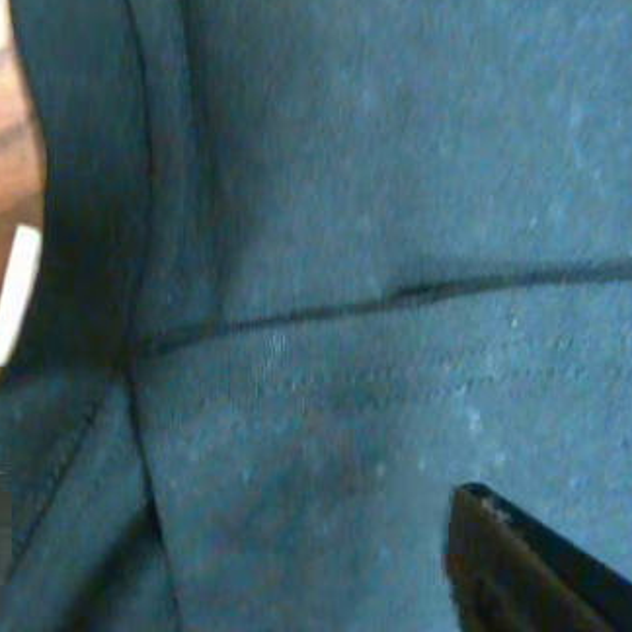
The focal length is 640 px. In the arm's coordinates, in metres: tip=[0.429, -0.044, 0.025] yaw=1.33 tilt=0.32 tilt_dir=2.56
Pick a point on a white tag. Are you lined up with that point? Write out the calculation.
White tag: pixel (12, 295)
Where the gripper would land: (209, 424)
Offset right in the image ≈ -0.037 m
Offset up in the image ≈ 0.027 m
Image right, in the arm's axes = (cos(yaw), sin(yaw)) = (cos(1.33), sin(1.33)) = (0.238, 0.971)
Image up, in the arm's axes = (-sin(yaw), cos(yaw)) = (-0.971, 0.238)
Move = offset right × image right + offset up × image up = -0.037 × (0.238, 0.971) + 0.027 × (-0.971, 0.238) = (-0.035, -0.030) m
New position = tip + move = (0.429, -0.044) + (-0.035, -0.030) = (0.394, -0.074) m
Length of the move = √((-0.035)² + (-0.030)²) = 0.046 m
Lined up (within 0.02 m)? 0.046 ≥ 0.02, so no
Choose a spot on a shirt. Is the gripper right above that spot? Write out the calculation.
Shirt: pixel (486, 223)
Where the gripper would land: (209, 424)
Offset right in the image ≈ 0.055 m
Offset up in the image ≈ 0.040 m
Image right, in the arm's axes = (cos(yaw), sin(yaw)) = (cos(1.33), sin(1.33)) = (0.238, 0.971)
Image up, in the arm's axes = (-sin(yaw), cos(yaw)) = (-0.971, 0.238)
Move = offset right × image right + offset up × image up = 0.055 × (0.238, 0.971) + 0.040 × (-0.971, 0.238) = (-0.026, 0.063) m
New position = tip + move = (0.429, -0.044) + (-0.026, 0.063) = (0.403, 0.019) m
Length of the move = √((-0.026)² + 0.063²) = 0.068 m
Lined up (within 0.02 m)? 0.068 ≥ 0.02, so no
